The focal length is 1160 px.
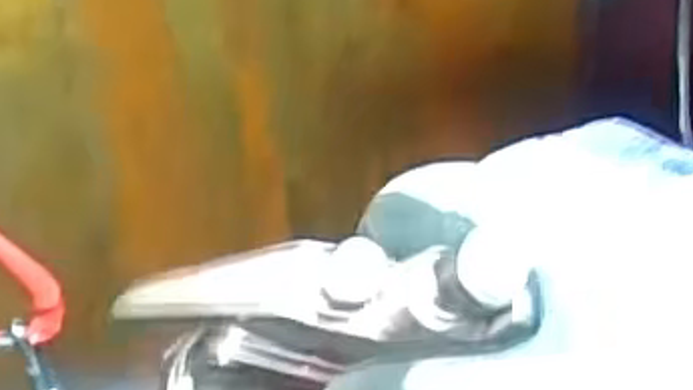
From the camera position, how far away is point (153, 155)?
1.301 meters

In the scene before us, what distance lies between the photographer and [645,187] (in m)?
0.230

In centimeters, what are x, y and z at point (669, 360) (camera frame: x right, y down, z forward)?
(6.2, 3.2, 21.8)

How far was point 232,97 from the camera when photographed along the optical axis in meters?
1.320

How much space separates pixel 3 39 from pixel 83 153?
0.147 meters

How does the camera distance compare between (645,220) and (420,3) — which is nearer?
(645,220)

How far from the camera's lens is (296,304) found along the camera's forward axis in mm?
242

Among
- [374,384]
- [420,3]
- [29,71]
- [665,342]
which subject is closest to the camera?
[665,342]

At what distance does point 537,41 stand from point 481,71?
79 mm

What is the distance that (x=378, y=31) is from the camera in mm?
1371

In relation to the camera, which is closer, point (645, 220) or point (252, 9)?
point (645, 220)

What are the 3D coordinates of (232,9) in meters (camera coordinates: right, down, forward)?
(-0.121, -0.200, 1.287)

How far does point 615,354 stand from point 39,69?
1.069 m

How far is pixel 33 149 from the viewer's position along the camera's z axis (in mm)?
1248

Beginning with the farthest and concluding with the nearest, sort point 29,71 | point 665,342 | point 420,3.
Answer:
point 420,3, point 29,71, point 665,342

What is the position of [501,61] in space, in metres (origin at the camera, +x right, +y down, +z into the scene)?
(0.190, -0.165, 1.421)

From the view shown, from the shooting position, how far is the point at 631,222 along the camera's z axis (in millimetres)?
228

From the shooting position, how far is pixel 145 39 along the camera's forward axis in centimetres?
124.2

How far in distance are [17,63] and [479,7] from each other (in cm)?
52.2

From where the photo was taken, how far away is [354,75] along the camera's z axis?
1.380 m

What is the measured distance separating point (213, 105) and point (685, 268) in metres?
1.117

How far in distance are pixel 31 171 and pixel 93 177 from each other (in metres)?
0.063

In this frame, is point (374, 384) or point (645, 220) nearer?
point (645, 220)
